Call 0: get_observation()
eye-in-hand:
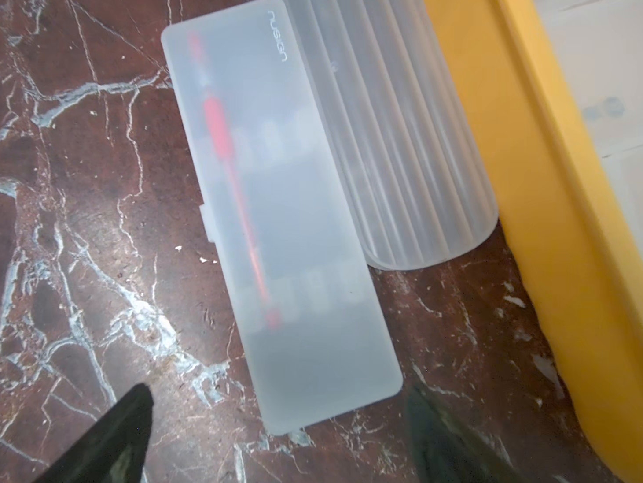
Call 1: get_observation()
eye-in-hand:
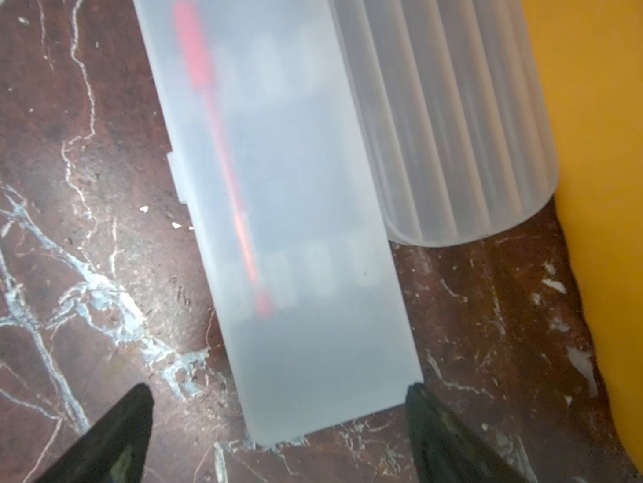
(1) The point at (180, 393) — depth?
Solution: Roughly 126 millimetres from the viewpoint.
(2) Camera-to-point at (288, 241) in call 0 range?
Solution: Its depth is about 149 millimetres.
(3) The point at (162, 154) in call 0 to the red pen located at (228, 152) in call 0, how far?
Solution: Around 48 millimetres, point to point.
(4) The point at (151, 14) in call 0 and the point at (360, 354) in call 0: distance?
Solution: Around 217 millimetres, point to point.
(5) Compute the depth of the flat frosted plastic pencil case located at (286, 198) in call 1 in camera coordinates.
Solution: Somewhere near 113 millimetres.
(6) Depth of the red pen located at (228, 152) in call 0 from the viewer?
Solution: The camera is 144 millimetres from the red pen located at (228, 152) in call 0.
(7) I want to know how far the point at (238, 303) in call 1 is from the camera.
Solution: Its depth is about 106 millimetres.
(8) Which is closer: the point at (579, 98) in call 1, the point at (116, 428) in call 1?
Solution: The point at (116, 428) in call 1, by the look of it.
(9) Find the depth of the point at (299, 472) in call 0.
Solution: I'd estimate 161 millimetres.
